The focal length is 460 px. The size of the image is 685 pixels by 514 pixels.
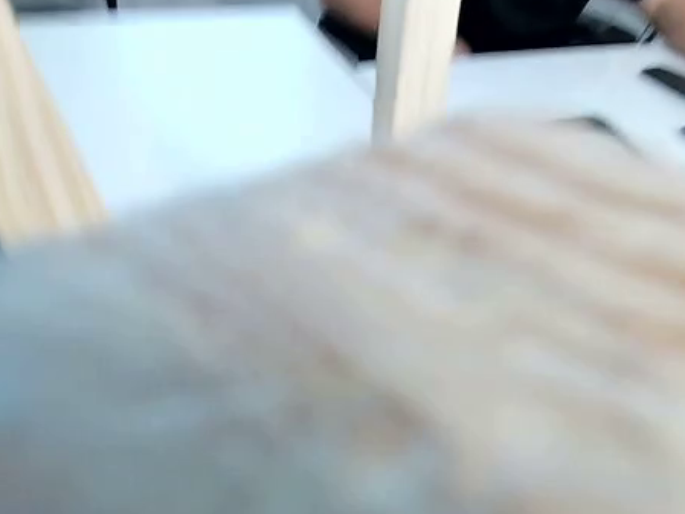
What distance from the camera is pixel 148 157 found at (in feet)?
1.503

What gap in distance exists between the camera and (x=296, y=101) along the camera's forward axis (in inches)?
23.11

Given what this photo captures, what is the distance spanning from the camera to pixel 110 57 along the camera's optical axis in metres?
0.576

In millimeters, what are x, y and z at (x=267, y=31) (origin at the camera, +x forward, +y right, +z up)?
(713, -114, 336)

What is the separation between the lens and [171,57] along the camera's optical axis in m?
0.605

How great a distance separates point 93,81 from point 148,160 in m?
0.163

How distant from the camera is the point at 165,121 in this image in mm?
505

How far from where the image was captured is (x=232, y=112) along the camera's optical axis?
0.543m

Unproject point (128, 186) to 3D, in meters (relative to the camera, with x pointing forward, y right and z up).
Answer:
(0.422, -0.200, 0.066)

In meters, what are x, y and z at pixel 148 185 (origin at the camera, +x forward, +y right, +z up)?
(0.430, -0.184, 0.068)

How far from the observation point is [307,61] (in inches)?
26.31

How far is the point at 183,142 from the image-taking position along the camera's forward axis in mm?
486

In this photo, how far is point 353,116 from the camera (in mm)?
594
